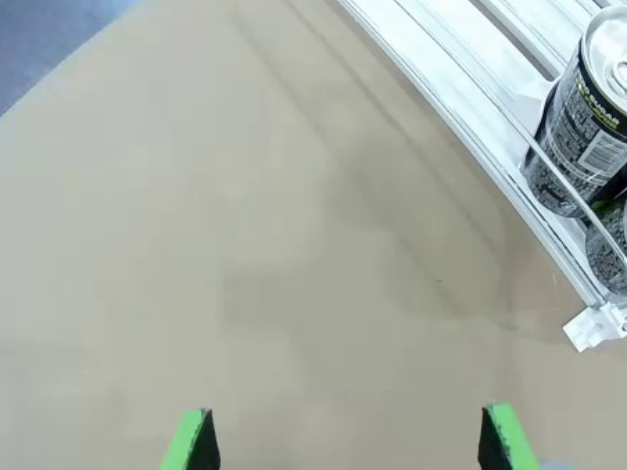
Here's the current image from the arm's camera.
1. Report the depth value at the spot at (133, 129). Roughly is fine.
32 centimeters.
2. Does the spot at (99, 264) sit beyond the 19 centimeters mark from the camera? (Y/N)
Y.
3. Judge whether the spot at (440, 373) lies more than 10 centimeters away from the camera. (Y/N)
Y.
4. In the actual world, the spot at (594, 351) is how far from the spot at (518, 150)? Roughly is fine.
12 centimeters.
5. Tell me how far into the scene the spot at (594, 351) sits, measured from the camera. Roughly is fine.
23 centimeters.
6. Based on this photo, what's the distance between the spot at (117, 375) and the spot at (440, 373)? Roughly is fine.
19 centimeters.
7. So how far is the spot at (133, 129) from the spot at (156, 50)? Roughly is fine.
6 centimeters.
